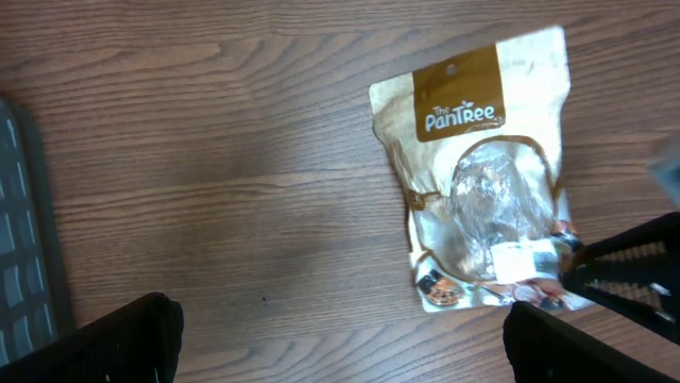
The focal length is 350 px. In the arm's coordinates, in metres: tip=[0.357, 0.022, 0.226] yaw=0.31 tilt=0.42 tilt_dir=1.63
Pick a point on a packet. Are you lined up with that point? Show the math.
Packet: pixel (465, 113)
Where the gripper would land: (313, 215)
Offset right in the picture ≈ 0.120 m
Offset up in the picture ≈ 0.089 m
Picture right, in the arm's axes = (cos(yaw), sin(yaw)) = (cos(0.31), sin(0.31)) = (0.952, 0.305)
Picture up, in the arm's axes = (-sin(yaw), cos(yaw)) = (-0.305, 0.952)
Move = offset right * picture right + offset up * picture up = 0.120 * (0.952, 0.305) + 0.089 * (-0.305, 0.952) = (0.087, 0.121) m
Target = tip + move = (0.357, 0.022) + (0.087, 0.121) = (0.444, 0.143) m
Distance to move = sqrt(0.087^2 + 0.121^2) = 0.149 m
Lined up (within 0.02 m)? 0.149 >= 0.02, so no
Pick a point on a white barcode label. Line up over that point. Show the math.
White barcode label: pixel (525, 260)
Where the gripper would land: (313, 215)
Offset right in the picture ≈ 0.175 m
Offset up in the picture ≈ -0.031 m
Picture right, in the arm's axes = (cos(yaw), sin(yaw)) = (cos(0.31), sin(0.31)) = (0.952, 0.305)
Picture up, in the arm's axes = (-sin(yaw), cos(yaw)) = (-0.305, 0.952)
Move = offset right * picture right + offset up * picture up = 0.175 * (0.952, 0.305) + (-0.031) * (-0.305, 0.952) = (0.176, 0.024) m
Target = tip + move = (0.357, 0.022) + (0.176, 0.024) = (0.533, 0.046) m
Distance to move = sqrt(0.176^2 + 0.024^2) = 0.178 m
Lined up already (within 0.02 m)? 0.178 >= 0.02, so no
